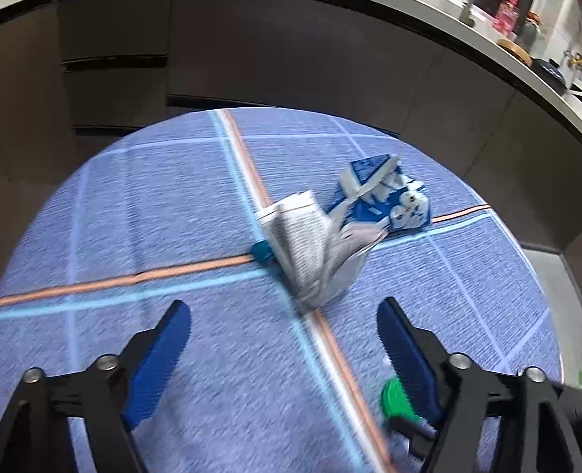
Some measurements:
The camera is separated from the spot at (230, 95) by 0.690 meters.
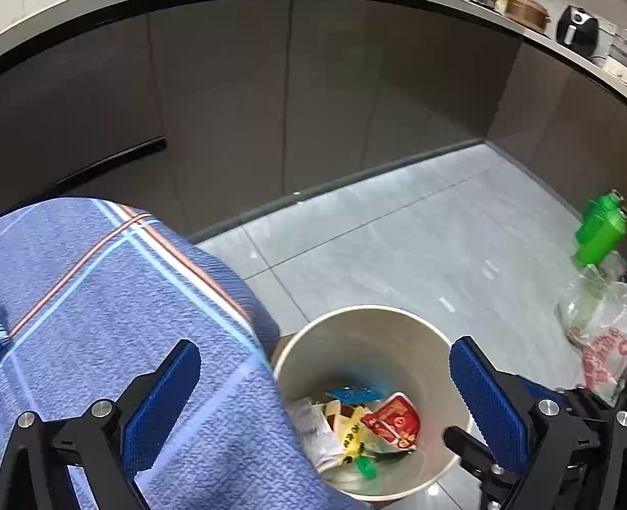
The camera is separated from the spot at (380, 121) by 1.038 meters.
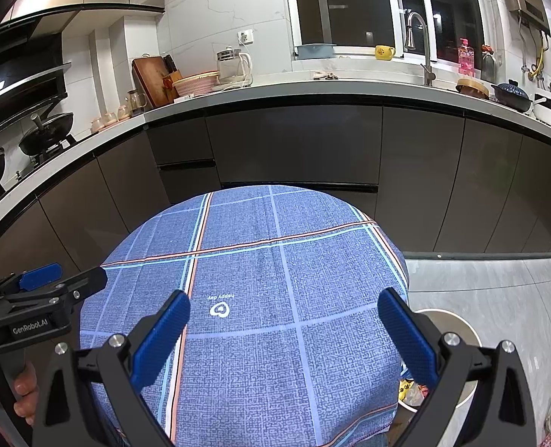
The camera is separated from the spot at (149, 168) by 1.017 meters.
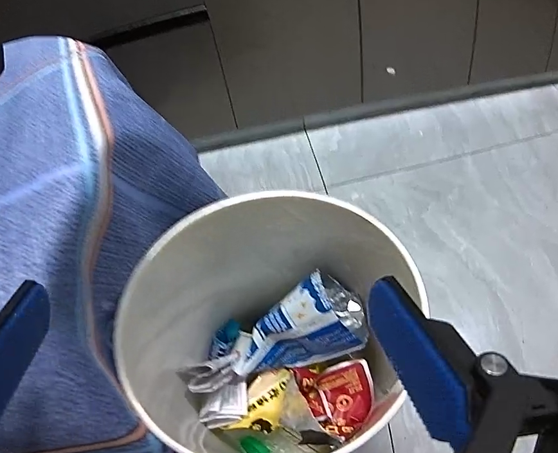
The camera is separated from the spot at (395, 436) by 0.575 meters.
